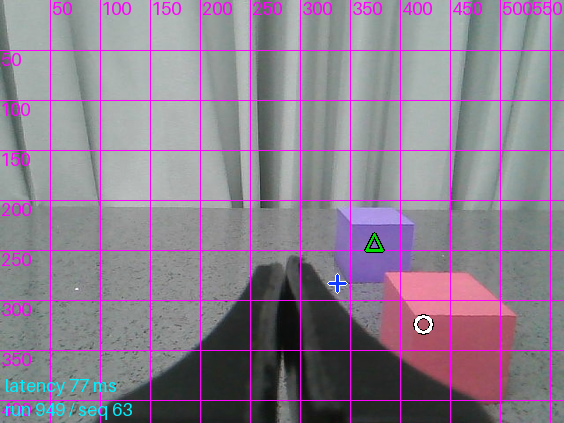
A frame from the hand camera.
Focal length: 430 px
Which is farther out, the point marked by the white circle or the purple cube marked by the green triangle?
The purple cube marked by the green triangle is farther.

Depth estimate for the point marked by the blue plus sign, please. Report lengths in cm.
It's roughly 41.7 cm from the lens.

